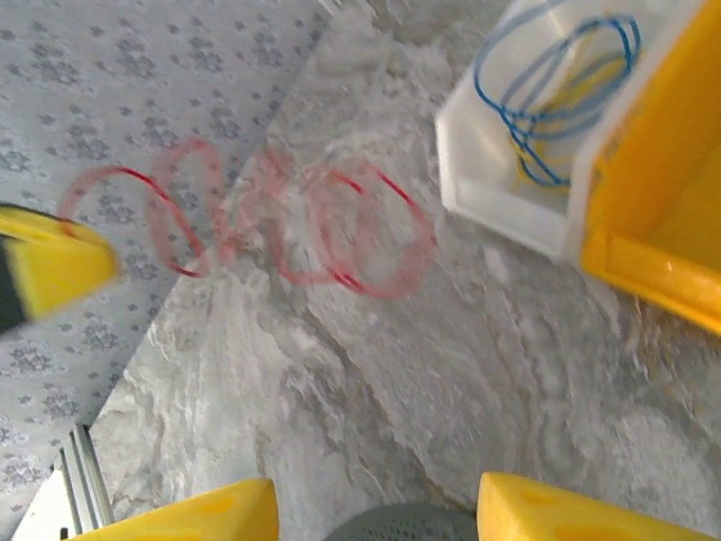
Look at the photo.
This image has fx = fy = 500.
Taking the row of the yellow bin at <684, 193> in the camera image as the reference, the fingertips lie below it.
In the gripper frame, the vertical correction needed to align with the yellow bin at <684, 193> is 10 mm up.
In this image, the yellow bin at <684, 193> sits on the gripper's right.
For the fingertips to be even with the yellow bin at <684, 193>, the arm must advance 217 mm.
